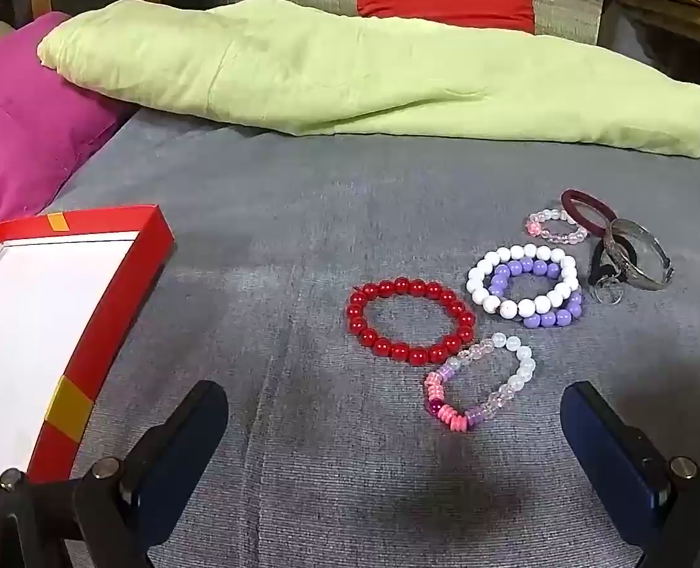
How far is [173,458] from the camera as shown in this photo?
7.9 centimetres

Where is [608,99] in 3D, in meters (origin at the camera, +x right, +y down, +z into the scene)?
(0.292, -0.214, 0.341)

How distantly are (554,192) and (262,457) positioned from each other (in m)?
0.29

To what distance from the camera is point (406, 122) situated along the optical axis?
14.87 inches

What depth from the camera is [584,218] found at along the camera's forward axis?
0.25 metres

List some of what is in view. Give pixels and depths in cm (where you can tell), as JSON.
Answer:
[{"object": "open red box", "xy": [73, 280], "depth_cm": 23.6}, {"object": "folded green blanket", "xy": [367, 77], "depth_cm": 36.7}, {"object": "magenta cushion", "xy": [2, 122]}, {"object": "metal bangle", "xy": [643, 252]}, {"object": "maroon band", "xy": [582, 207]}, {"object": "red bead bracelet", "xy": [409, 320]}]

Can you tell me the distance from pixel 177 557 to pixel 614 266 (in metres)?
0.30

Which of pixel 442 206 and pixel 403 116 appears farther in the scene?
pixel 403 116

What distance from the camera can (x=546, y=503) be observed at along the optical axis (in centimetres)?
12.8

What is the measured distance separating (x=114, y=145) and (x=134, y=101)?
0.213ft

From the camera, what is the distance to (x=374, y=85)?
1.201 feet

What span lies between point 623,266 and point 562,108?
0.744ft

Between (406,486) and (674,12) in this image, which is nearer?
(406,486)

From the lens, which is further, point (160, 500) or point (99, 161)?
point (99, 161)

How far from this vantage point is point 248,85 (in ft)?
1.17

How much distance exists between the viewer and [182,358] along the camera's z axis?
200 millimetres

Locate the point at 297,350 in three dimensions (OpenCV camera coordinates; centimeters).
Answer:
(-2.7, 3.4, 20.1)

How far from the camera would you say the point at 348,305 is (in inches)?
8.71
